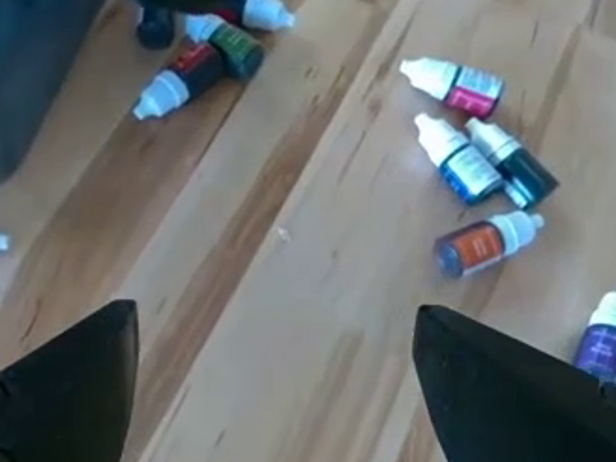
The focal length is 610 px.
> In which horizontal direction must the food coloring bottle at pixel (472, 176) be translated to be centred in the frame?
left
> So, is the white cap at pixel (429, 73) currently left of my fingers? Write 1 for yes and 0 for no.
0
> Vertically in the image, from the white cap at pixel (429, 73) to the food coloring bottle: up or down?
down
